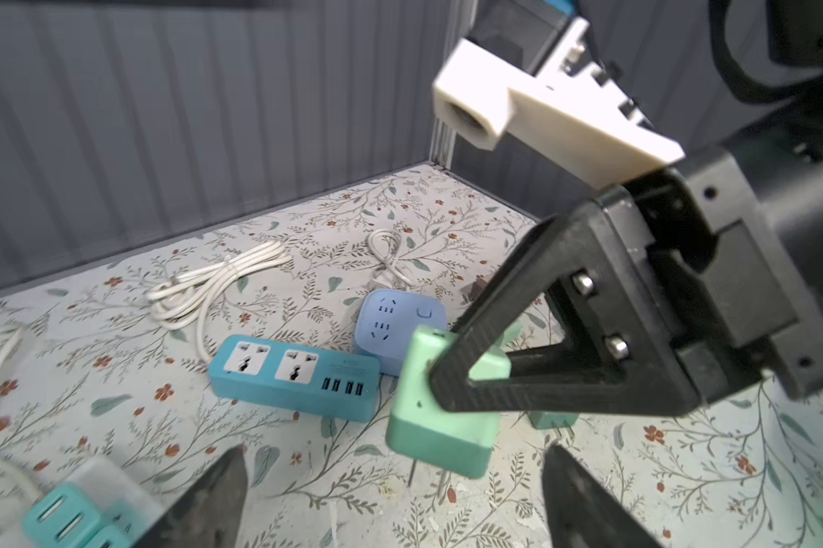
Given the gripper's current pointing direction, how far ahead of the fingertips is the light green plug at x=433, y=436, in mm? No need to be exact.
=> The light green plug at x=433, y=436: 35 millimeters.
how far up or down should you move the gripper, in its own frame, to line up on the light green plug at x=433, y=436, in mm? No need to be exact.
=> Move 32 millimeters down.
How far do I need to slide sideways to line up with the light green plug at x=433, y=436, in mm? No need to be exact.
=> About 17 millimeters right.
